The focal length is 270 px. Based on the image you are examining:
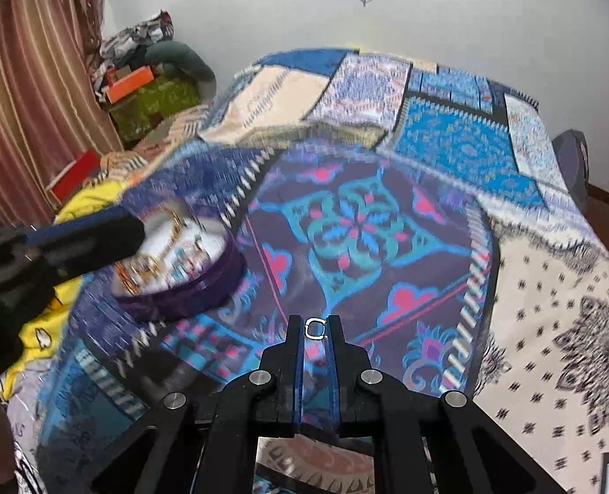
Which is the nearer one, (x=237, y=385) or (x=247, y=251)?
(x=237, y=385)

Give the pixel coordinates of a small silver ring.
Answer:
(314, 327)

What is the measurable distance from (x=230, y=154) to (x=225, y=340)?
0.199m

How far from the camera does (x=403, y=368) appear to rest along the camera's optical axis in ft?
0.478

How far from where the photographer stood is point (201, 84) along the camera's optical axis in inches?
57.90

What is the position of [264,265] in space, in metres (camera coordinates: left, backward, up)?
(0.029, -0.198, -0.013)

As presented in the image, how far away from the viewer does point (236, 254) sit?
190 mm

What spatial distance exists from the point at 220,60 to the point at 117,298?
168.8 cm

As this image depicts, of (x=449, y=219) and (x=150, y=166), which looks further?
(x=150, y=166)

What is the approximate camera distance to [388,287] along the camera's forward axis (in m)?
0.166

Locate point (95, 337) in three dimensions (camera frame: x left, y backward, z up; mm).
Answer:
(171, -164, -71)

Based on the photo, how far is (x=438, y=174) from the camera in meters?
0.288

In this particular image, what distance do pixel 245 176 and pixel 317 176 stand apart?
2.73 inches

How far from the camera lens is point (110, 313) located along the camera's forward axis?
0.181 m

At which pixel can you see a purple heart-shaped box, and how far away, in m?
(195, 287), 0.164 m

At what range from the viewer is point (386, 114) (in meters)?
0.458

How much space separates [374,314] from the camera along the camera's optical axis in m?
0.162

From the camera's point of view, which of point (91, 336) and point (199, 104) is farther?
point (199, 104)

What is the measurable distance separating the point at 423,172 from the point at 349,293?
166mm
